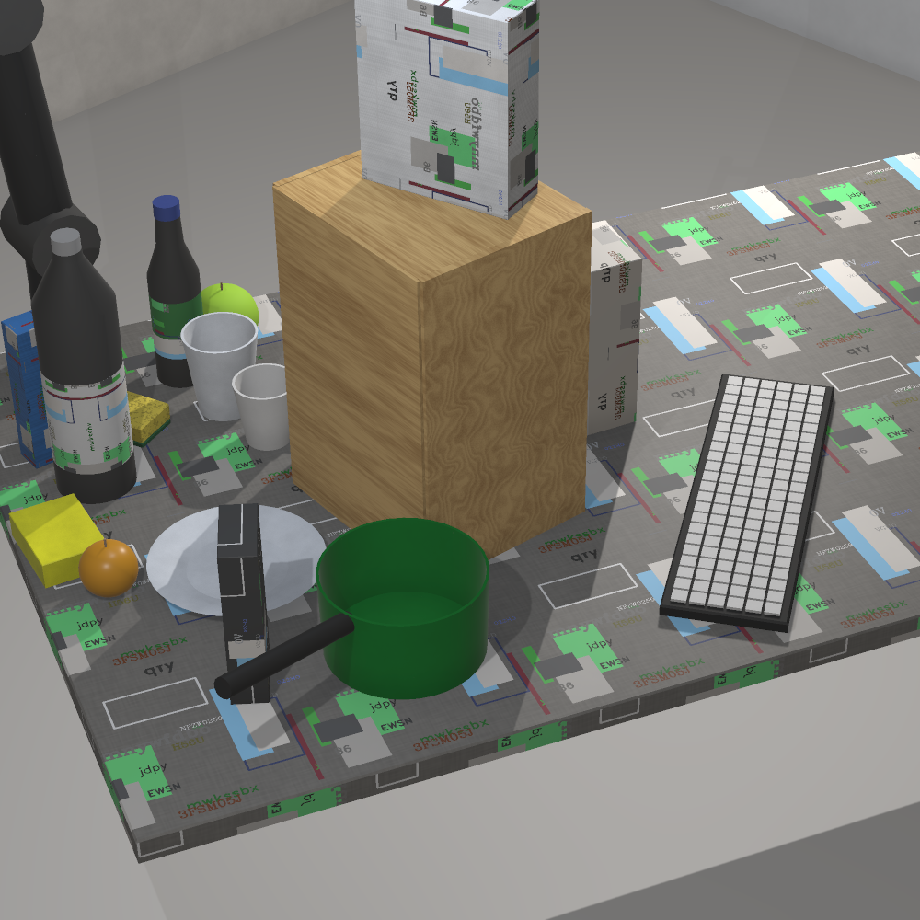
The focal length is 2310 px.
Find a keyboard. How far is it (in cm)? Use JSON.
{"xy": [750, 504], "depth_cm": 246.5}
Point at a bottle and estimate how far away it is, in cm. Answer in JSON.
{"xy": [171, 293], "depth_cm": 261.3}
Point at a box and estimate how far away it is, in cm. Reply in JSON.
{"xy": [54, 537], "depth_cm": 241.0}
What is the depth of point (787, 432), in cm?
257.1
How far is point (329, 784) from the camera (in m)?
2.15
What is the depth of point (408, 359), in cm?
223.4
